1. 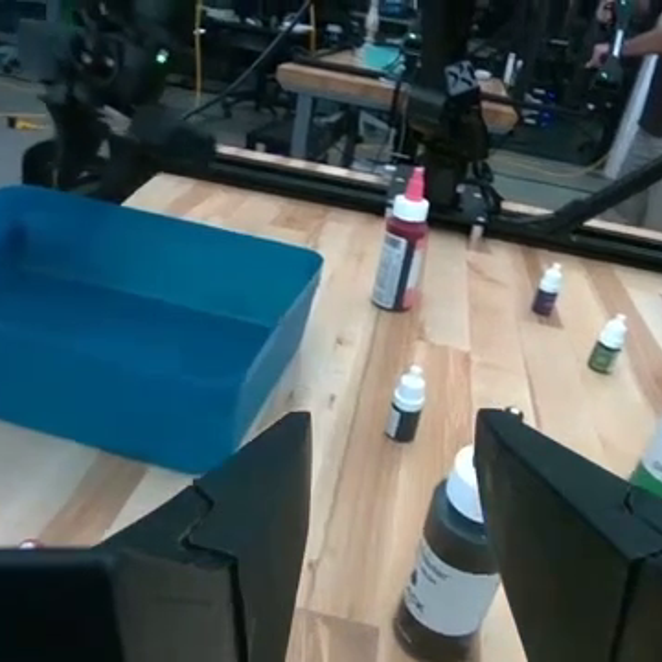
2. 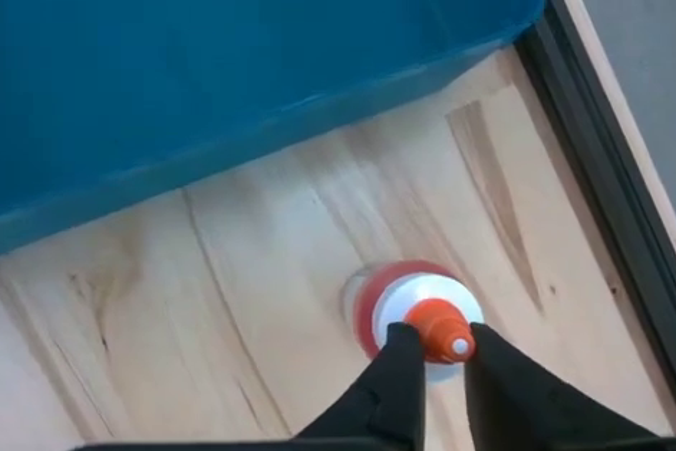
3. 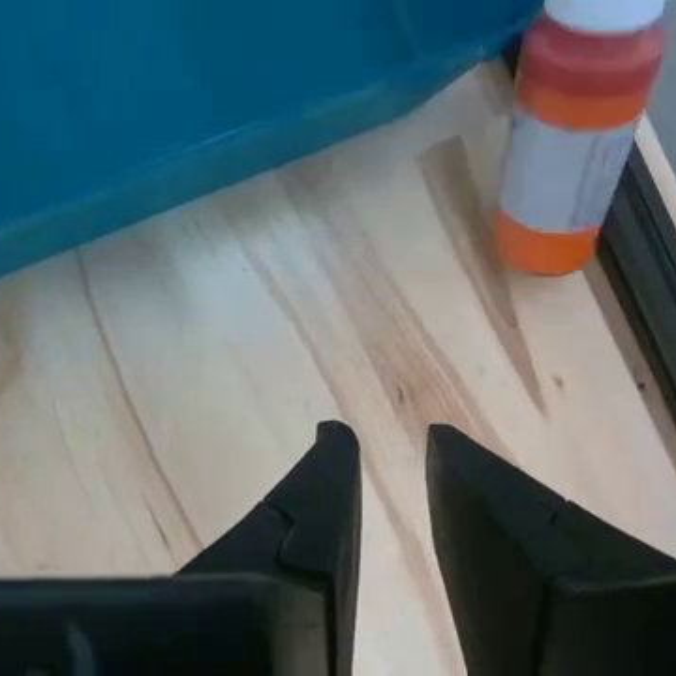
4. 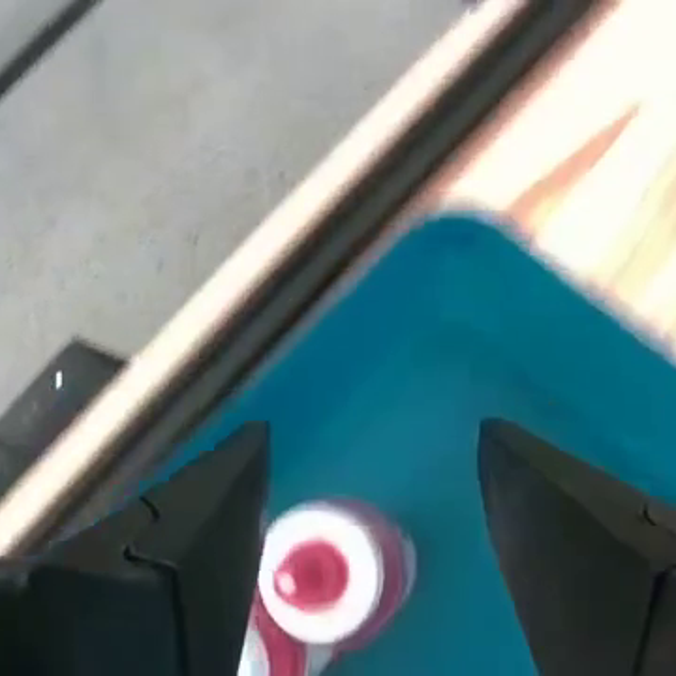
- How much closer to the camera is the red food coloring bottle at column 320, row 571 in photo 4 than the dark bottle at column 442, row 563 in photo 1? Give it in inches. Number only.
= 3.6
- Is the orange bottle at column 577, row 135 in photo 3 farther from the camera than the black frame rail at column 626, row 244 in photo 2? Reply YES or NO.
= NO
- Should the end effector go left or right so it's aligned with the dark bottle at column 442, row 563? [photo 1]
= right
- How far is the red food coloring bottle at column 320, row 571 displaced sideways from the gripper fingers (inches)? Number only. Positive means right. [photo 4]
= -0.4
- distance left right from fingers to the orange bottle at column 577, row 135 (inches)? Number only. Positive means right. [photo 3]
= 2.4
